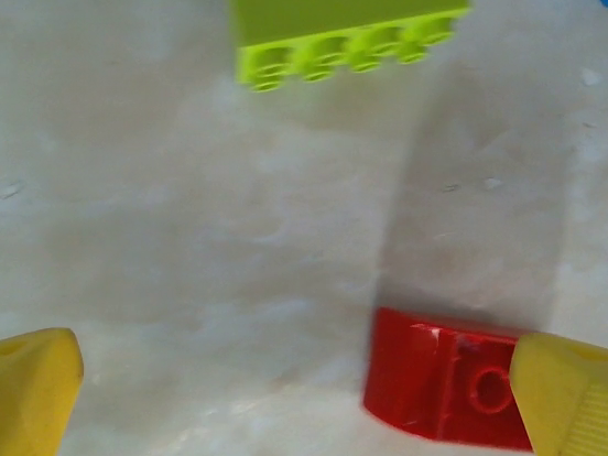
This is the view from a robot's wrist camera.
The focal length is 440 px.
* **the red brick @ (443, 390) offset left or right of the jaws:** right 1.6 inches
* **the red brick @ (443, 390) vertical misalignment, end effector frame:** down 1.2 inches
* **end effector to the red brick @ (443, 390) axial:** 0.6 inches
